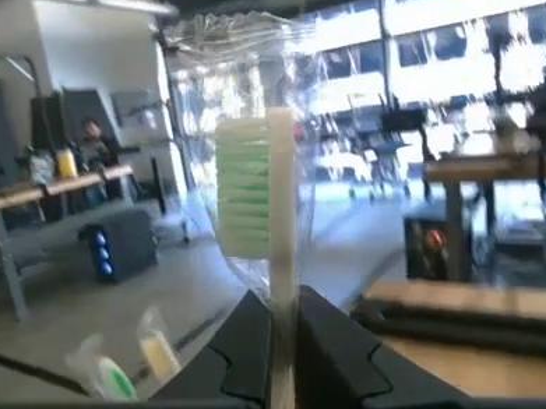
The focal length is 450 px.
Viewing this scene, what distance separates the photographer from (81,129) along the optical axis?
358.7cm

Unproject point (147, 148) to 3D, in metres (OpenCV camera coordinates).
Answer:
(-1.232, -0.544, 4.358)

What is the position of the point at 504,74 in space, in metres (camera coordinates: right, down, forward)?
(1.648, -0.926, 3.369)

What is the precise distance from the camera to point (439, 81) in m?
4.096

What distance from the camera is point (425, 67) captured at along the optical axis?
13.559 feet

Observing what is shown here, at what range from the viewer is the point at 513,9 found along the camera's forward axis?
3.779 m

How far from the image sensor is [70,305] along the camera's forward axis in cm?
300.6

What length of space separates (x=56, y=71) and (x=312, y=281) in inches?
124.33

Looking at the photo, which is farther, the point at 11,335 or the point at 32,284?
the point at 32,284

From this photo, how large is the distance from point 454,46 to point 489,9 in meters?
0.364

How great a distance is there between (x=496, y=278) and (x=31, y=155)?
3.161m

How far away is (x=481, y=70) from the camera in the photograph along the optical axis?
12.965ft

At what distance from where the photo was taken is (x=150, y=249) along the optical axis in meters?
3.506

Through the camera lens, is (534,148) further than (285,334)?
Yes

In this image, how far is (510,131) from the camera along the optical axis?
2.139 m

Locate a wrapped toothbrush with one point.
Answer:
[249, 191]

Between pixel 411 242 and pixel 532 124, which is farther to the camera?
pixel 411 242

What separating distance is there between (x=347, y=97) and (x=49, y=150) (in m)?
2.739
